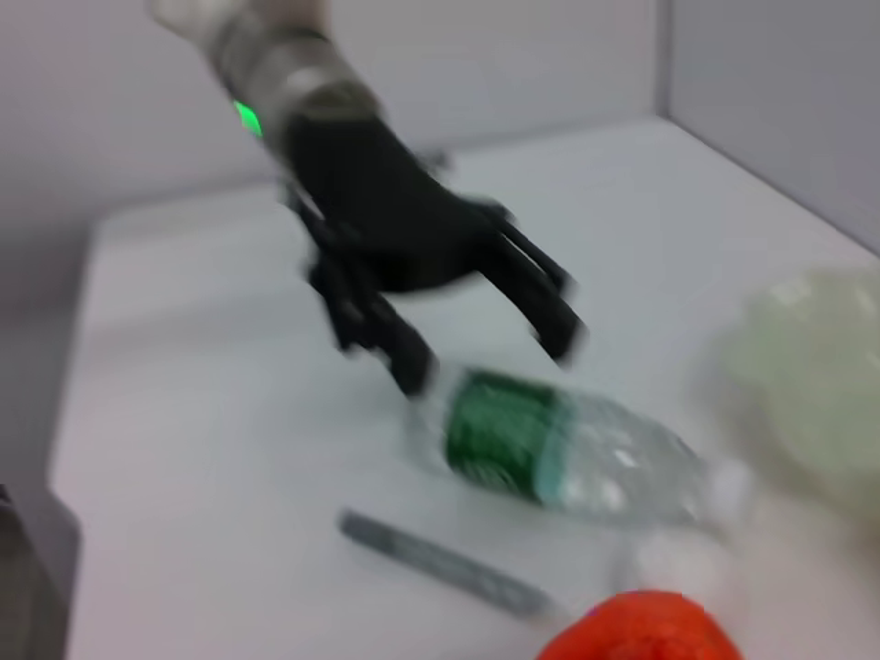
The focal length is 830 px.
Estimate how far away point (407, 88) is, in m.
0.84
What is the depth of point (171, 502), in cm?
47.0
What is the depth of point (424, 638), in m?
0.38
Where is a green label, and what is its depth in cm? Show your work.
Location: (502, 418)
Opposite edges: (485, 486), (514, 380)
Size in pixels = √((514 − 485)² + (486 − 380)²) = 110 px
True size ≈ 5.8 cm
Depth = focal length × true size / size in pixels = 830 × 5.8 / 110 = 43.8 cm
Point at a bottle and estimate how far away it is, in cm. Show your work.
Location: (539, 443)
Opposite edges: (410, 404), (747, 502)
Size in pixels = √((747 − 410)² + (502 − 404)²) = 351 px
True size ≈ 17.6 cm
Depth = focal length × true size / size in pixels = 830 × 17.6 / 351 = 41.6 cm
